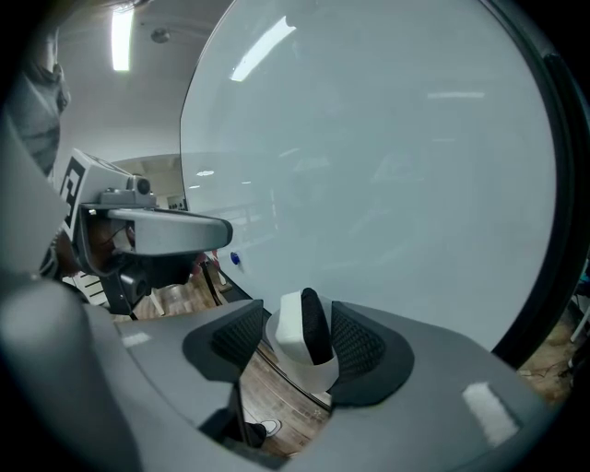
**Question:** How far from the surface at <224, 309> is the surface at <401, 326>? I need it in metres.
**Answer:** 0.097

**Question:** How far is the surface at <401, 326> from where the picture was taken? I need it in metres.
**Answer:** 0.051

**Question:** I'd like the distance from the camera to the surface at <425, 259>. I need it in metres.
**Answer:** 0.069

